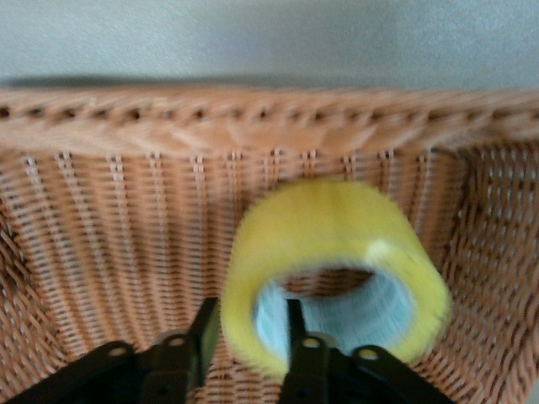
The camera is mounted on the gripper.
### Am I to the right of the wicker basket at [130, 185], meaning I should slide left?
Yes.

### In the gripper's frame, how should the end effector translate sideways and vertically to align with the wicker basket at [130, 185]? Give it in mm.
71 mm to the left, then 72 mm up.

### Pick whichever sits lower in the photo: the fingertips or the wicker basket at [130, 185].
The fingertips.

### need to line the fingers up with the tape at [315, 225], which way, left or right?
Right.

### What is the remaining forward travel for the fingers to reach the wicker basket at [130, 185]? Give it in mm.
28 mm.

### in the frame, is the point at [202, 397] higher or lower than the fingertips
Lower.

